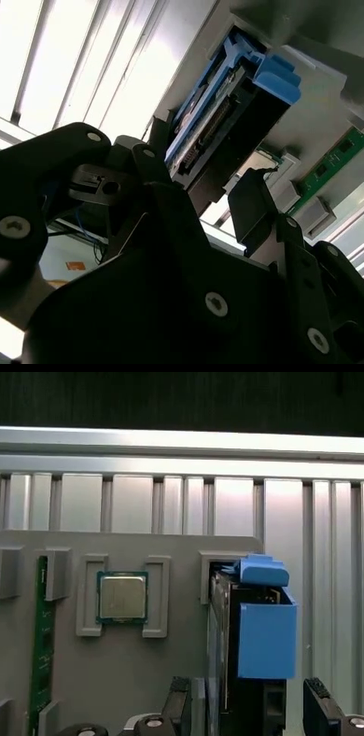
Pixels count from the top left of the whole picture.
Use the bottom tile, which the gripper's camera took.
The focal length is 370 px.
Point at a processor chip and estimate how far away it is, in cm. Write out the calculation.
Pixel: (121, 597)
Edge pixels: (97, 597), (147, 597)
Apparent size = 147 - 97 = 50 px
Actual size ≈ 3.5 cm
Depth = focal length · actual size / apparent size = 370 · 3.5 / 50 = 25.9 cm
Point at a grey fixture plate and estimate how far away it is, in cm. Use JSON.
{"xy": [130, 665], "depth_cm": 26.9}
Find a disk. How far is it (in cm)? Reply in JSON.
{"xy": [251, 643], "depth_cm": 12.8}
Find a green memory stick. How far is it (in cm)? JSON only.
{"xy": [42, 649], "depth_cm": 25.0}
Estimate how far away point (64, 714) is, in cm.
26.5
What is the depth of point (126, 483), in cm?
28.5
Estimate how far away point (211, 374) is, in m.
1.09
